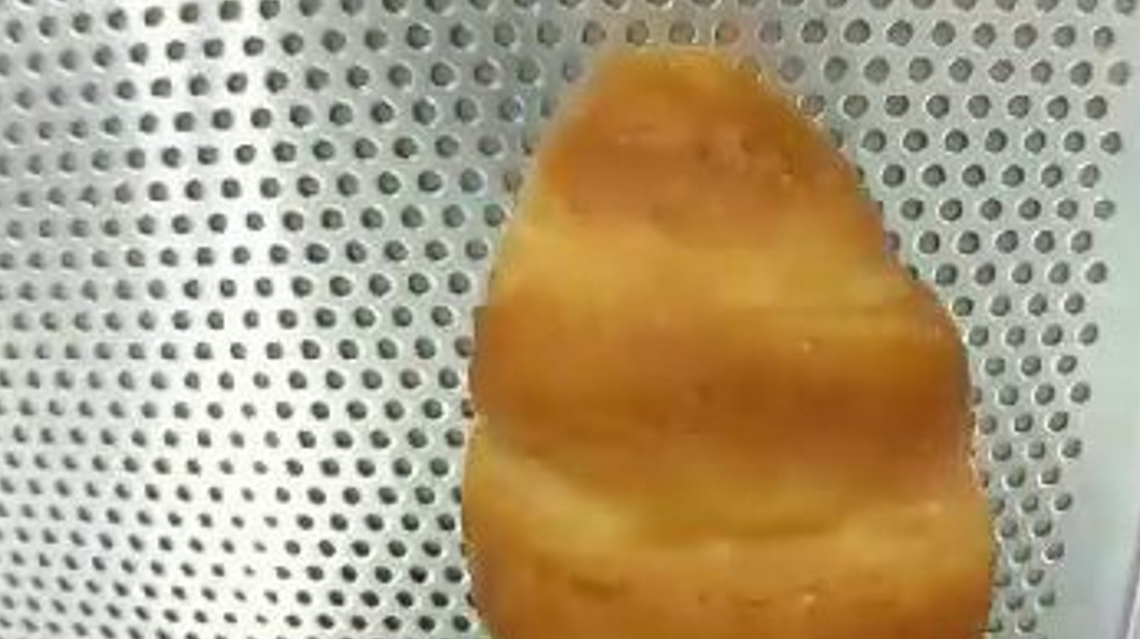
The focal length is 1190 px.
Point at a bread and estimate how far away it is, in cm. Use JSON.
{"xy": [729, 518], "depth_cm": 9.1}
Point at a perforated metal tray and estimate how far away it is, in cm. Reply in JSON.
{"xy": [136, 8], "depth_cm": 20.7}
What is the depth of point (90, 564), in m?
0.254
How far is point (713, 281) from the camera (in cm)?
9.3
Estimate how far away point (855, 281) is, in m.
0.096
